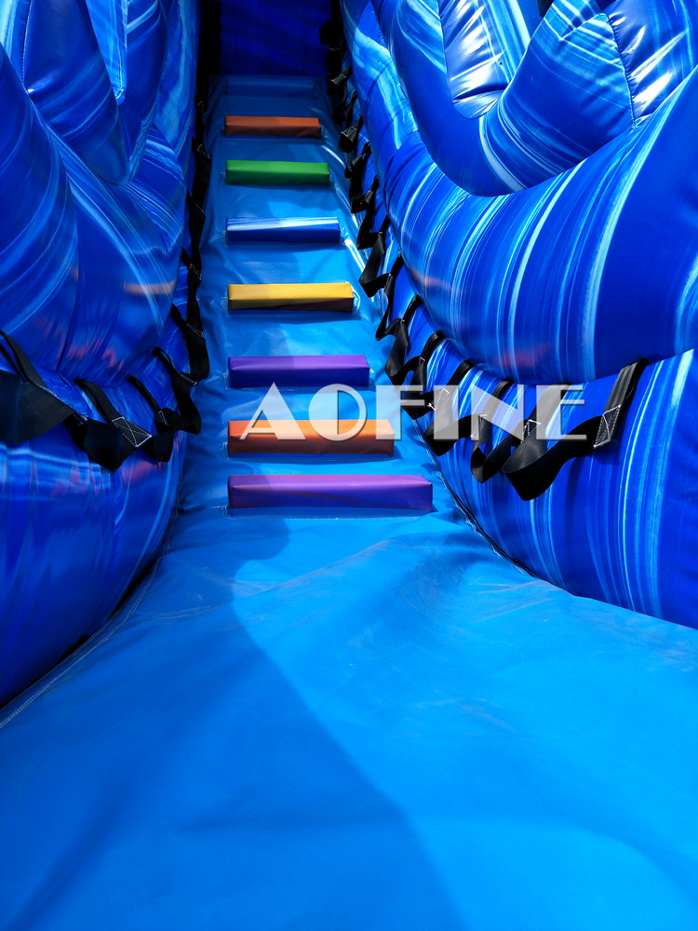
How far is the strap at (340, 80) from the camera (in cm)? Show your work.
Edge pixels: (347, 67), (335, 95)
Physical span ≈ 18.6 cm
Apparent span = √((347 - 335)² + (95 - 67)²) = 30 px
Focal length ≈ 650 px
Depth = focal length · physical span / apparent span = 650 · 18.6 / 30 = 403.0 cm
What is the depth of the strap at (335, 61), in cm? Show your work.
Edge pixels: (336, 47), (332, 78)
Physical span ≈ 19.9 cm
Apparent span = √((336 - 332)² + (78 - 47)²) = 31 px
Depth = focal length · physical span / apparent span = 650 · 19.9 / 31 = 417.3 cm
